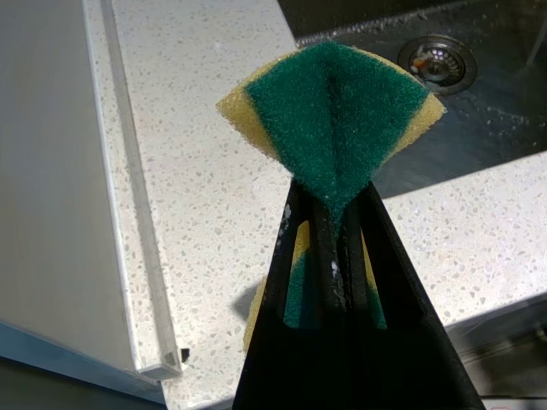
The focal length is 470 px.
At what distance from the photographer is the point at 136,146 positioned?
1.197 ft

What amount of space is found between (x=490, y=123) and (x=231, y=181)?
0.380 meters

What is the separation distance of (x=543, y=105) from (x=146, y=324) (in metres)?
0.554

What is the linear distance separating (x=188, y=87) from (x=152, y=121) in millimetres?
43

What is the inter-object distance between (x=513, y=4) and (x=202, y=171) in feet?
1.874

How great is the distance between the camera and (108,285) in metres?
0.256

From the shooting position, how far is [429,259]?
318 mm

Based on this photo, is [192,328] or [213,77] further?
[213,77]

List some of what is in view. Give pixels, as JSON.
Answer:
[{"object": "green-and-yellow scrub sponge", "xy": [331, 112]}]

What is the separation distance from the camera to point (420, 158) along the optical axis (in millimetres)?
552

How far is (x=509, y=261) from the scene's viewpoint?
31.4cm

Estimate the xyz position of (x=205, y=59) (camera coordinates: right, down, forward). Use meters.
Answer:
(-0.059, -0.128, 0.412)

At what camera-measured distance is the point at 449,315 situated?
29.9 centimetres

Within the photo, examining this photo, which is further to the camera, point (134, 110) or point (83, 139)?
point (134, 110)

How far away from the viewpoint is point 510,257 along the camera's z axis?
1.036ft

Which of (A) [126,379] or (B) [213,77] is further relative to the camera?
(B) [213,77]

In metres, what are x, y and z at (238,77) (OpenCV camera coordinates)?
(-0.030, -0.109, 0.400)

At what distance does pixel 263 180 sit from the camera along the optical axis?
1.165ft
